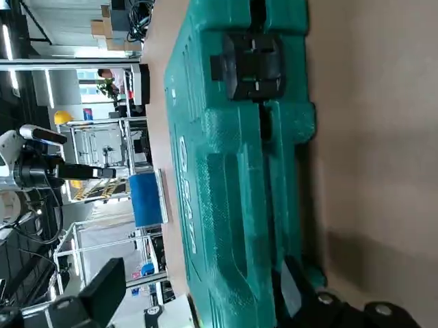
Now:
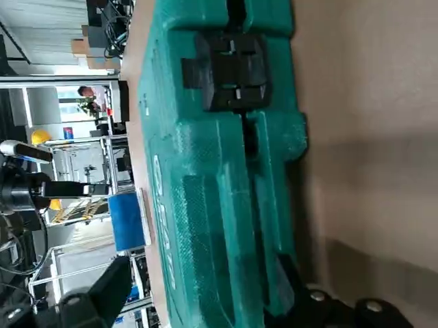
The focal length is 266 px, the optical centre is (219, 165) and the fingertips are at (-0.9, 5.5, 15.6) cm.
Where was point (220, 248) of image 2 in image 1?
[237, 216]
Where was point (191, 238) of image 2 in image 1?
[213, 207]
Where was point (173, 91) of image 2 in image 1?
[203, 83]
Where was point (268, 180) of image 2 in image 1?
[280, 159]
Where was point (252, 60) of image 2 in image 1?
[270, 57]
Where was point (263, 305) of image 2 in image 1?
[271, 265]
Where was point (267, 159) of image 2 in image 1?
[280, 142]
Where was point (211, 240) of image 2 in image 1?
[229, 209]
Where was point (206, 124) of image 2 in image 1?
[229, 110]
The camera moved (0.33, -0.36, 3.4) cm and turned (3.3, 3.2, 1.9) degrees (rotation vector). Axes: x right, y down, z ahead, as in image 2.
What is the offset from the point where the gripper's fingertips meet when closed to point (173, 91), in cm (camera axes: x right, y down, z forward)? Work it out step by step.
Match in image 1: (203, 83)
Lens distortion: small
Corrected for the turn = (203, 83) rotated by (-3.3, -3.2, -1.9) degrees = (186, 100)
Parallax in x = 186 - 173 = 13 px
Pixels from centre = 186 - 219 = -33 px
Depth = (focal length × move right - pixels from centre × move ahead) / parallax = (266 × 0.33 - (-33) × 3.4) / 13 = (87.78 - (-112.2)) / 13 = 199.98 / 13 = 15.4 cm
Right of the camera = (x - centre x) × depth / focal length = (173 - 219) × 15.4 / 266 = -2.7 cm
Down from the camera = (y - centre y) × depth / focal length = (91 - 165) × 15.4 / 266 = -4.3 cm
From the fingertips = (right, down, depth) - fingertips = (-2.7, -4.3, 15.4) - (-0.9, 5.5, 15.6) = (-1.8, -9.8, -0.2) cm
Between the fingers? no
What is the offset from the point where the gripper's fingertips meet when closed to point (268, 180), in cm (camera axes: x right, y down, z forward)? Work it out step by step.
Match in image 1: (280, 159)
Lens distortion: small
Corrected for the turn = (280, 159) rotated by (-3.3, -3.2, -1.9) degrees = (265, 173)
Parallax in y = 173 - 180 = -7 px, too small to triangulate
Depth by eye ≈ 16.4 cm
Right of the camera = (x - centre x) × depth / focal length = (268 - 219) × 16.4 / 266 = 3.0 cm
Down from the camera = (y - centre y) × depth / focal length = (180 - 165) × 16.4 / 266 = 0.9 cm
From the fingertips = (right, down, depth) - fingertips = (3.0, 0.9, 16.4) - (-0.9, 5.5, 15.6) = (3.9, -4.6, 0.8) cm
Between the fingers? no
